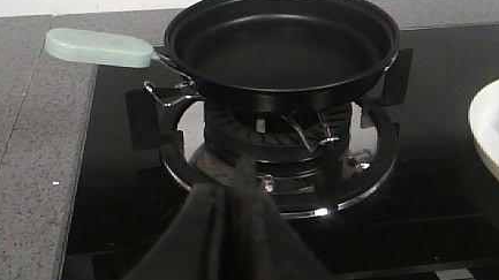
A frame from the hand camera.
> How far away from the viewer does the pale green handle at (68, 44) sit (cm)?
33.1 centimeters.
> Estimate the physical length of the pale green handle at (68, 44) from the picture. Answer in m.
0.064 meters.
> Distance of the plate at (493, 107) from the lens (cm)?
44.5 centimeters.
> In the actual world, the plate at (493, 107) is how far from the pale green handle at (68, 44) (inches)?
12.7 inches.
